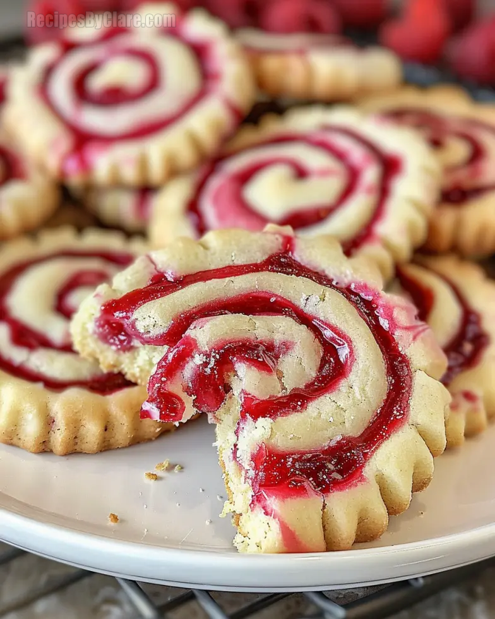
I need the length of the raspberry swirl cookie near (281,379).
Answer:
6.3 centimeters
